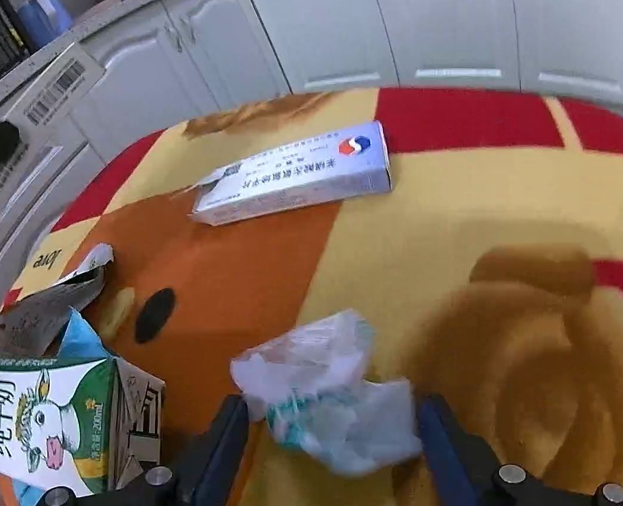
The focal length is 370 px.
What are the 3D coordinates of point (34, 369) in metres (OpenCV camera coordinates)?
(-0.099, 0.036, 0.097)

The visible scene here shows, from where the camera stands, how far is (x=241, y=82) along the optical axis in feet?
3.895

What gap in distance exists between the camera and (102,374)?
0.309 feet

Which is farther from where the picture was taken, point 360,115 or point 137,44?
point 137,44

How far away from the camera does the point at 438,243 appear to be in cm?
15.6

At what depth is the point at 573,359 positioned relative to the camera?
0.102 metres

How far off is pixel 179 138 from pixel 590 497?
1.362ft

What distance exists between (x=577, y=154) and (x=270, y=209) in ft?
0.594

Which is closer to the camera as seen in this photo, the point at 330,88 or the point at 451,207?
the point at 451,207

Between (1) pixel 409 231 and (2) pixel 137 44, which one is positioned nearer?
(1) pixel 409 231

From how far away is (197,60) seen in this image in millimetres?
980

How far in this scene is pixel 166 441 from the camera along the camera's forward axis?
133 mm

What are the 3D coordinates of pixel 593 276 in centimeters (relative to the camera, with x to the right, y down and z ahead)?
(11.5, 0.5, 11.9)

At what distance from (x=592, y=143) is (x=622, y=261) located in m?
0.096

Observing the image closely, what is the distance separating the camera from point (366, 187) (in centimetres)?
18.7

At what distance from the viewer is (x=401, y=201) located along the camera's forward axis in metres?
0.181

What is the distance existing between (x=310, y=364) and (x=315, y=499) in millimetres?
47

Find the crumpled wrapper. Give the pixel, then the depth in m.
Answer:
(331, 401), 0.099 m
